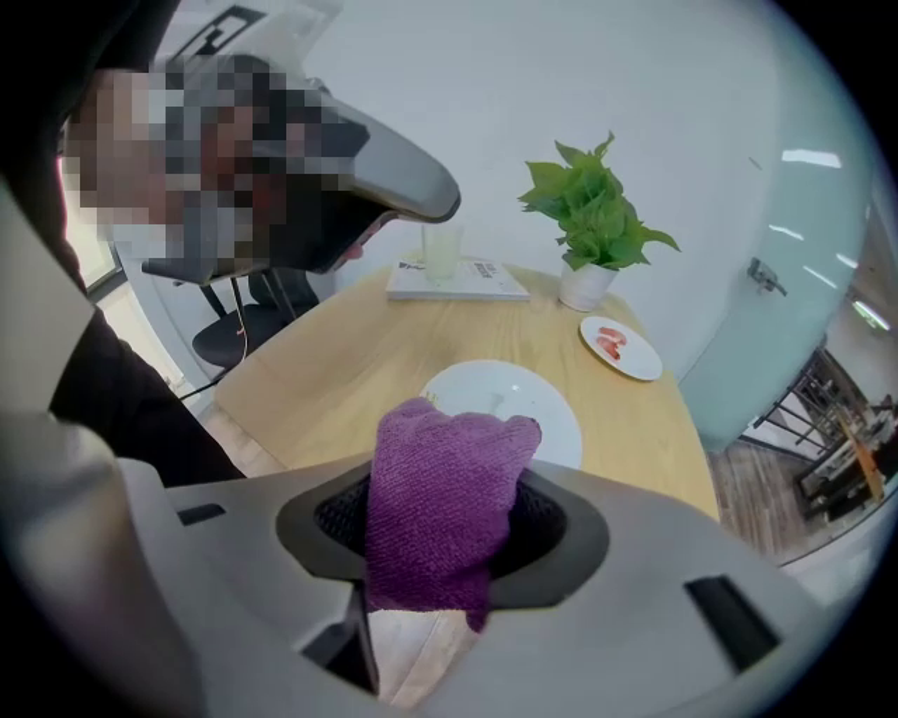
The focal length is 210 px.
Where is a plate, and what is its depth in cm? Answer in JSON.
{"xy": [507, 405], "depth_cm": 19.7}
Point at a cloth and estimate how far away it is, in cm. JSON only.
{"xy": [441, 498], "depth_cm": 6.4}
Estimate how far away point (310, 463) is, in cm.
14.6
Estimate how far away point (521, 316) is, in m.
0.340
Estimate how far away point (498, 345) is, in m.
0.277
